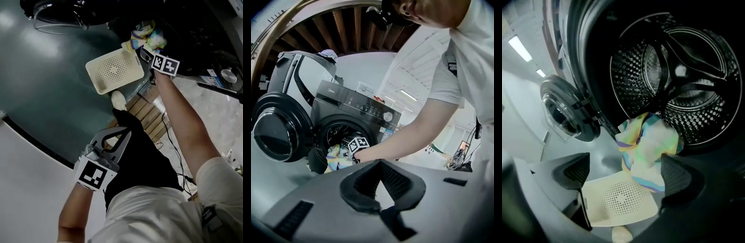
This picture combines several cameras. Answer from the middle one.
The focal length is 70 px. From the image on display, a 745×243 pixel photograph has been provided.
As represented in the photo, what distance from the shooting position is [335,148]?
0.54 meters

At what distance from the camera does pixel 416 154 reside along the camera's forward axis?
2388mm

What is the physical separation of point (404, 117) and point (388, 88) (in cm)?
281.2

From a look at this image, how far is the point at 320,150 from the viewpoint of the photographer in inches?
19.11

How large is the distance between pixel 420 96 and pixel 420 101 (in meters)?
0.55

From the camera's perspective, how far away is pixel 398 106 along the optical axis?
5.44m

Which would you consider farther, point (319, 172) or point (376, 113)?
point (319, 172)

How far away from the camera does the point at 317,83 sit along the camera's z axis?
1.710 feet

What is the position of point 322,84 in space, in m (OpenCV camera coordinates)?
(-0.317, -0.231, 0.379)

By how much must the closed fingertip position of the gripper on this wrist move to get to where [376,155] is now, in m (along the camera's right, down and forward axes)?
(-0.002, 0.085, 0.171)

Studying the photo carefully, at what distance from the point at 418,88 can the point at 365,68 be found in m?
2.47

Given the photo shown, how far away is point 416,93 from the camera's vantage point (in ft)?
10.26

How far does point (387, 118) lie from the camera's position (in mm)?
461

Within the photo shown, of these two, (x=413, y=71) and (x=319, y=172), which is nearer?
(x=319, y=172)

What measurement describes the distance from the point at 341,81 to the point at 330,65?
79.2cm

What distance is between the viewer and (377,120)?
46.3 centimetres

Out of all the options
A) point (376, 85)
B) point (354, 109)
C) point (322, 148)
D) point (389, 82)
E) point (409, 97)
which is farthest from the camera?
point (409, 97)

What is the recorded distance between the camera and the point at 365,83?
5.568ft

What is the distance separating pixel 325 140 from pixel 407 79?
324.3cm

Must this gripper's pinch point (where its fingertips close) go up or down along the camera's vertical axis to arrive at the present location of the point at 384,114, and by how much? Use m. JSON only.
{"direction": "up", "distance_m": 0.101}

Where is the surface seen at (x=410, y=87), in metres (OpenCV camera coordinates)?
(1.752, -1.633, 2.906)

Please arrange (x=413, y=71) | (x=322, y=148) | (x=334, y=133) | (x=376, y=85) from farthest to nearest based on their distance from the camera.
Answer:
(x=413, y=71)
(x=376, y=85)
(x=334, y=133)
(x=322, y=148)

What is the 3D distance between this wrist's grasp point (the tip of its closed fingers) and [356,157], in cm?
27.2

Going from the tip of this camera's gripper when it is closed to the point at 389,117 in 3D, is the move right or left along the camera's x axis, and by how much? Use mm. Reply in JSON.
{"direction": "right", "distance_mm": 95}

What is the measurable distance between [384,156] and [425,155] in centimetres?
282.3

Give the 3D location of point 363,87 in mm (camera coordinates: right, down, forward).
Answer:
(-72, -272, 534)

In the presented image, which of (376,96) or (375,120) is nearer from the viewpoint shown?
(375,120)
